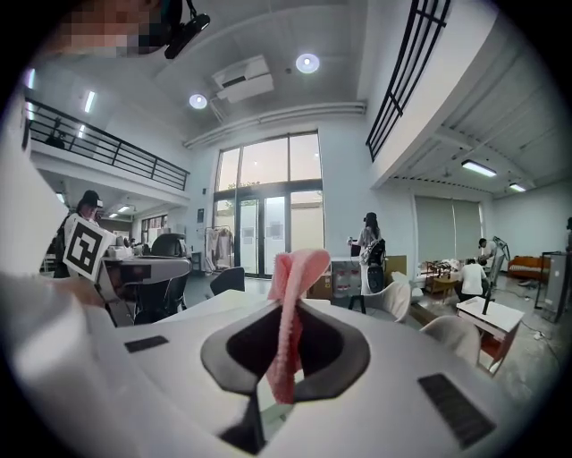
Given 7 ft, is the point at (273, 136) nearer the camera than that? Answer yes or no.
No.
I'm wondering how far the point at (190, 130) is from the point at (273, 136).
~11.0 ft.
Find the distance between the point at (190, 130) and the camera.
~12.4 ft.
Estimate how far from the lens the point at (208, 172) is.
~13.5 ft.
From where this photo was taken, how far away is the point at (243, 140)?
~13.3 ft.
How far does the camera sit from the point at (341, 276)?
~8.2 ft.
